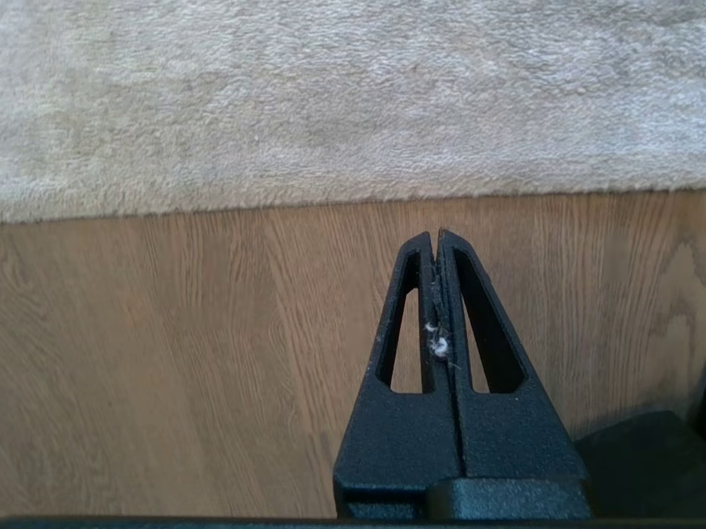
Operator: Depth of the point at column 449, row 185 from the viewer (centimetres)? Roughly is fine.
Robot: 42 centimetres
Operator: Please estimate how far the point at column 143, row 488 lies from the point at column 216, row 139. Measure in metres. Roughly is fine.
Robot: 0.48 metres
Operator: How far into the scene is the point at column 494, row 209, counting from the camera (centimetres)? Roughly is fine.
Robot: 43 centimetres
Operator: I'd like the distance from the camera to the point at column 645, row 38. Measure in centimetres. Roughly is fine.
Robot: 35 centimetres
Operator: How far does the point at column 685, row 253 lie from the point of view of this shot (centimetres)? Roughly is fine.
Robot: 42 centimetres
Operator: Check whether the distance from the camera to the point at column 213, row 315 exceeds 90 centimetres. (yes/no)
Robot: no
